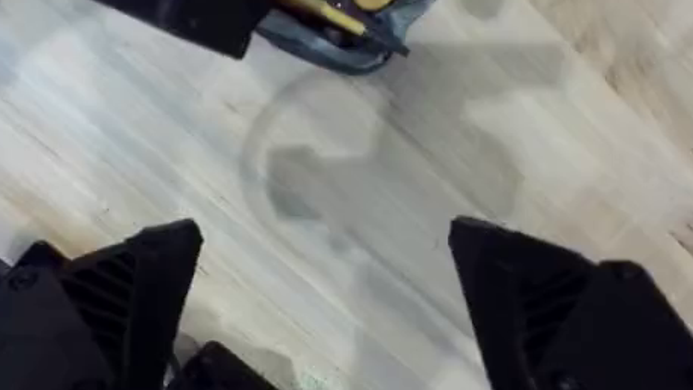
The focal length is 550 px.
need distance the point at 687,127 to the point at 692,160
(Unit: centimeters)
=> 2.8 centimeters.
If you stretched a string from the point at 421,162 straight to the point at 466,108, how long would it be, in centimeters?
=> 5.5 centimeters.
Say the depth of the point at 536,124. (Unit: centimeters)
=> 44.2 centimeters.
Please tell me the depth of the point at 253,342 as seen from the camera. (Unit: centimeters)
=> 49.3 centimeters.
